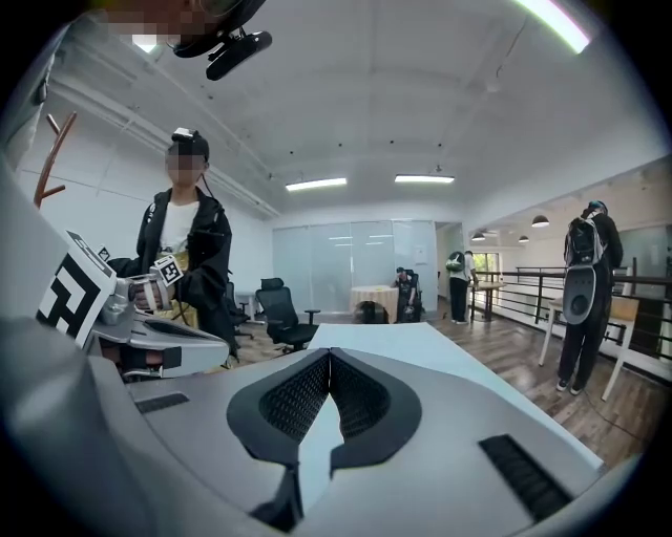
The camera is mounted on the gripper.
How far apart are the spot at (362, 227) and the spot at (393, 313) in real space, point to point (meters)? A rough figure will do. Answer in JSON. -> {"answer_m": 2.1}
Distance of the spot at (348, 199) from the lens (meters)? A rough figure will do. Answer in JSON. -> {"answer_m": 3.8}
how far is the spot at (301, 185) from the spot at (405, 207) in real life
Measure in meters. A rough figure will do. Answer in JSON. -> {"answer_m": 2.5}
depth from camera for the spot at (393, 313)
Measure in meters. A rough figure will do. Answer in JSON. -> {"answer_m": 2.8}
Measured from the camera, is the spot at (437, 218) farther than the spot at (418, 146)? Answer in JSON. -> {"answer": true}
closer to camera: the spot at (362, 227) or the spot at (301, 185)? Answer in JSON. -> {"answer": "spot at (301, 185)"}
